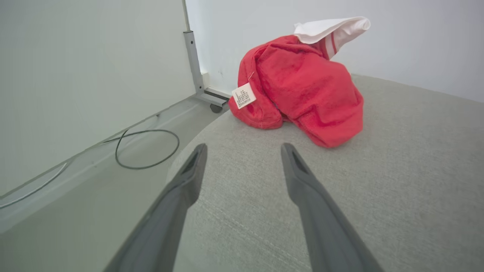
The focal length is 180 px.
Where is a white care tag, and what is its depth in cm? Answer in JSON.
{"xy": [242, 93], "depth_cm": 25.8}
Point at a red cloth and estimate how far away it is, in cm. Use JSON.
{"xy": [306, 93], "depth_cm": 24.7}
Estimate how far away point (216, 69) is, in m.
0.959
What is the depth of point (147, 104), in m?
0.788
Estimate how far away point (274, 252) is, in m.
0.178
